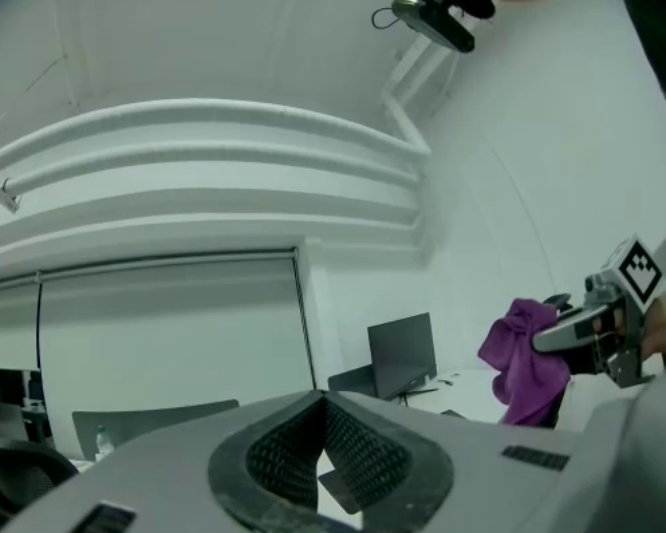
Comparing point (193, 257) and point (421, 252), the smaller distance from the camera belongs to point (193, 257).
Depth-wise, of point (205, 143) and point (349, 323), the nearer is point (205, 143).
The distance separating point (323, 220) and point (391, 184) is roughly 0.5m.
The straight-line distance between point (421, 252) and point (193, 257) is 1.7m.
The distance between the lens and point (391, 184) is 1.2m.
